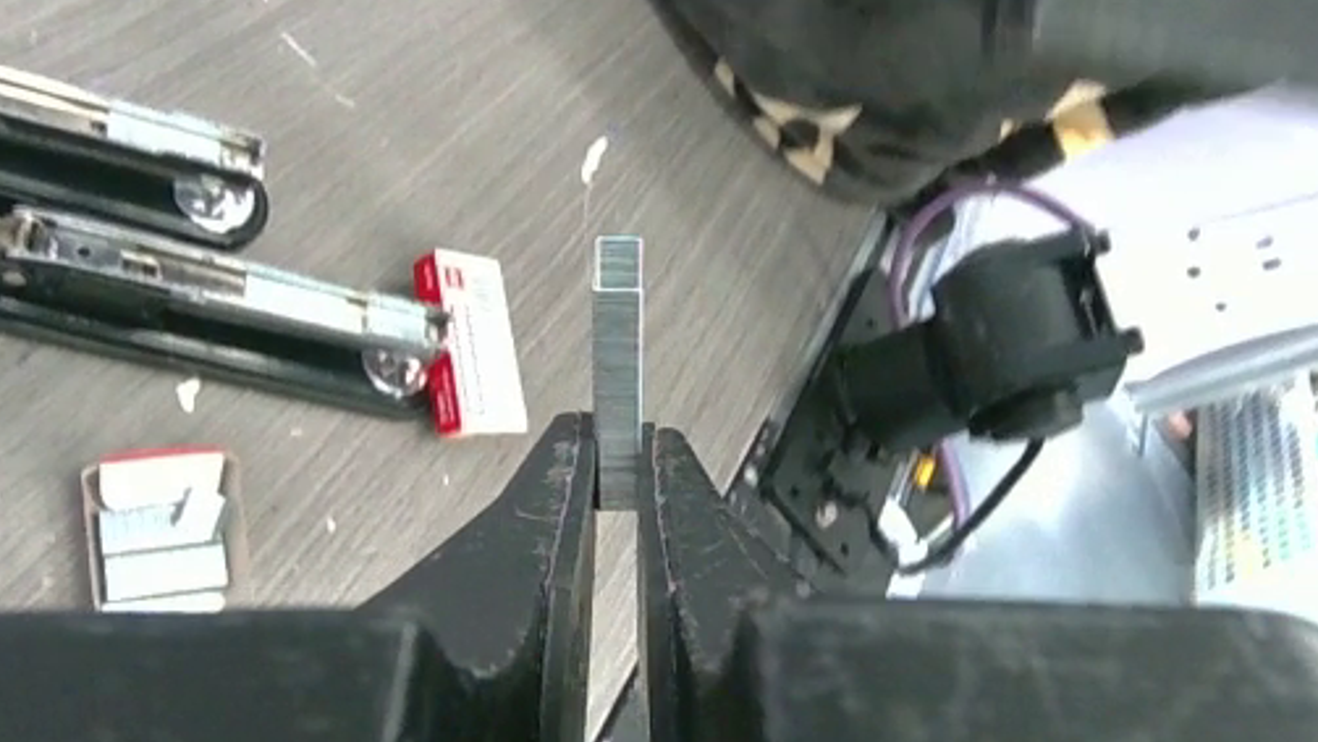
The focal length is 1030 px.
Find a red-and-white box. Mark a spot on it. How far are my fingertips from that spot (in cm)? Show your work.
Where the fingertips would meet: pixel (609, 438), depth ≈ 14.9 cm
Red-and-white box: pixel (475, 384), depth ≈ 37.6 cm
Ahead = object depth - fingertip depth = 37.6 - 14.9 = 22.7 cm
Right of the fingertips ≈ -5.2 cm
Down from the fingertips ≈ 0.6 cm
Total distance = √(ahead² + right² + down²) = √(22.7² + (-5.2)² + 0.6²) = 23.3 cm
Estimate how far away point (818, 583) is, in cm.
48.9
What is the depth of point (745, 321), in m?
0.53
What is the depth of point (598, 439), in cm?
13.0
